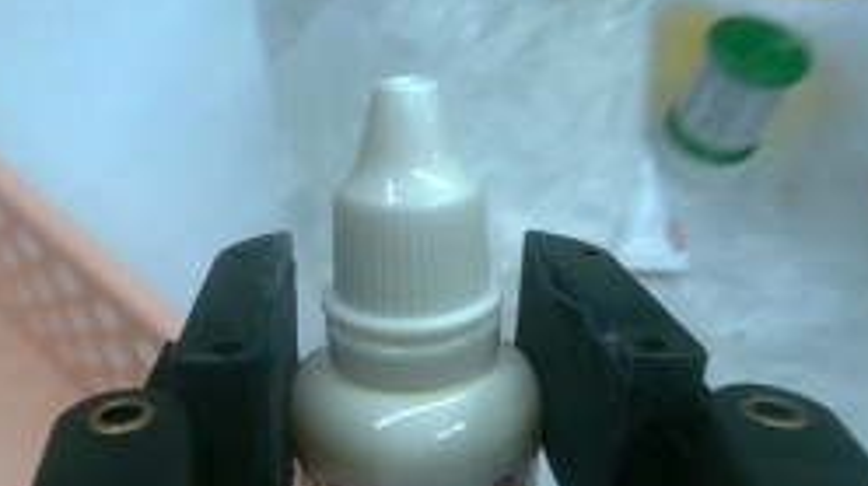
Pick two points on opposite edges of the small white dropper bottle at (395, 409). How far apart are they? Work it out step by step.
Physical size ≈ 2.7 cm
Edge pixels: (295, 409), (537, 409)
Apparent size = 537 - 295 = 242 px
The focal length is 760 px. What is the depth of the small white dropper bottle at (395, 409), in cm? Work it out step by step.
Depth = focal length × physical size / apparent size = 760 × 2.7 / 242 = 8.5 cm
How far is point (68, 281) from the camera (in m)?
0.18
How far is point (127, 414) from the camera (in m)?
0.07
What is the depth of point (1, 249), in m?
0.20
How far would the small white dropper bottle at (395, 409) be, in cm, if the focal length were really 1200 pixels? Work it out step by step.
Depth = focal length × physical size / apparent size = 1200 × 2.7 / 242 = 13.4 cm
